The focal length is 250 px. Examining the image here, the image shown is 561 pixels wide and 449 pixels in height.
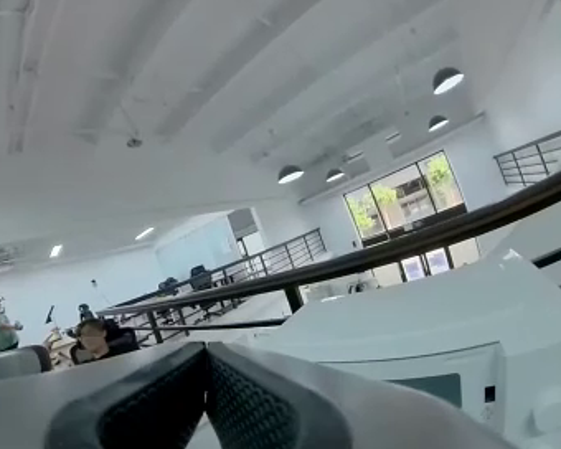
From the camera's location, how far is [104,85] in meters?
2.517

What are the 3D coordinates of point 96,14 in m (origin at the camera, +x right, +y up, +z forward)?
(-1.693, 2.202, 1.614)

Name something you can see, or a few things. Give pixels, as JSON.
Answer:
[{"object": "microwave", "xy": [459, 330]}]

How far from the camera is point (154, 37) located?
86.96 inches

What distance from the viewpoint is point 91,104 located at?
2.679 metres

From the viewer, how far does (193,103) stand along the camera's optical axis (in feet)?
12.638

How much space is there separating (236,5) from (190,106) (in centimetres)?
190.9

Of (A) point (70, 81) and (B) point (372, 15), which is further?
(B) point (372, 15)

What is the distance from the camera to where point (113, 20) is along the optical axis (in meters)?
1.794

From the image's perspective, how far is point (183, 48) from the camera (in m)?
2.725

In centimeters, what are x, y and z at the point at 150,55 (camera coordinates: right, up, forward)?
(-140.8, 204.1, 233.8)

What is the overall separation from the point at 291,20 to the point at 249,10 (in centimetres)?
59.3

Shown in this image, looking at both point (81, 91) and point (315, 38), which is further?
point (315, 38)

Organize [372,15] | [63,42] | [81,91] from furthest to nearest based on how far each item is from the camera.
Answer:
[372,15], [81,91], [63,42]

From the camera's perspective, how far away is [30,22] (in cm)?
102.8

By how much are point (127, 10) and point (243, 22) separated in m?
1.511

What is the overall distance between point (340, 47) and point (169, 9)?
3060 mm

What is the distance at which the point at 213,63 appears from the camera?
127.98 inches
